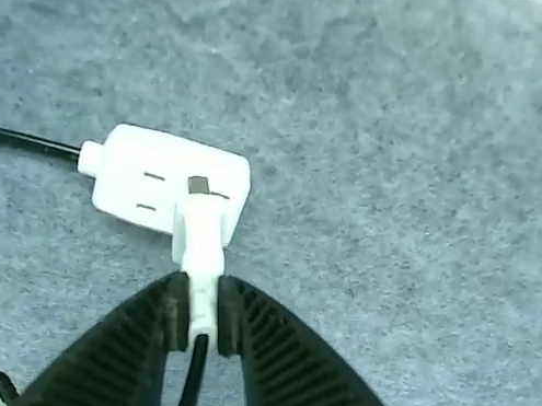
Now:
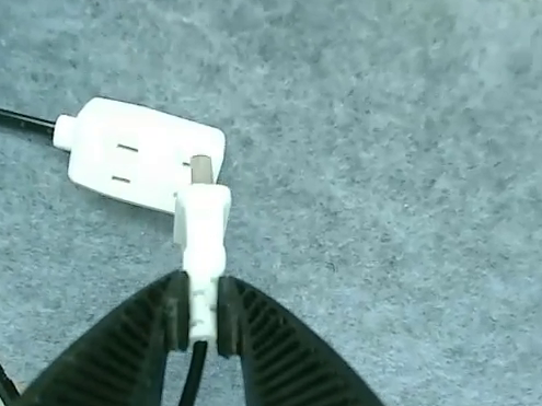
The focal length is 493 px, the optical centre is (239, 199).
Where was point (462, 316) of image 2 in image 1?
[478, 342]
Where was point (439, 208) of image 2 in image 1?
[458, 238]
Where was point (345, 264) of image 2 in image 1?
[364, 290]
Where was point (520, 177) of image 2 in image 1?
[540, 209]
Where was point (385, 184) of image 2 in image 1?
[407, 213]
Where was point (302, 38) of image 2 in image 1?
[329, 71]
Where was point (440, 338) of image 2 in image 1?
[455, 363]
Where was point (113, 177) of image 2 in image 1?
[138, 205]
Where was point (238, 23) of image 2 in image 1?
[264, 56]
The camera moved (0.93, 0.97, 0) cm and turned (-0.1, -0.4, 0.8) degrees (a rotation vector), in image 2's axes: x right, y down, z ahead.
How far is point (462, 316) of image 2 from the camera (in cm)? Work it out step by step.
Same point in image 1: (478, 342)
Lens distortion: small
Without the rotation = (478, 342) rotated by (0.1, 0.4, -0.8) degrees = (484, 338)
Disparity in x = 484 - 462 = 22 px
Pixels from centre = 484 - 239 = 245 px
Depth = (focal length * move right - pixels from centre * move ahead) / disparity = (493 * 0.93 - 245 * 0) / 22 = (458.49 - 0) / 22 = 458.49 / 22 = 20.8 cm
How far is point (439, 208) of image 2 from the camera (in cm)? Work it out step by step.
Same point in image 1: (458, 238)
Lens distortion: small
Without the rotation = (458, 238) rotated by (0.1, 0.4, -0.8) degrees = (463, 234)
Disparity in y = 234 - 208 = 26 px
Pixels from centre = 234 - 199 = 35 px
Depth = (focal length * move down - pixels from centre * move ahead) / disparity = (493 * 0.97 - 35 * 0) / 26 = (478.21 - 0) / 26 = 478.21 / 26 = 18.4 cm
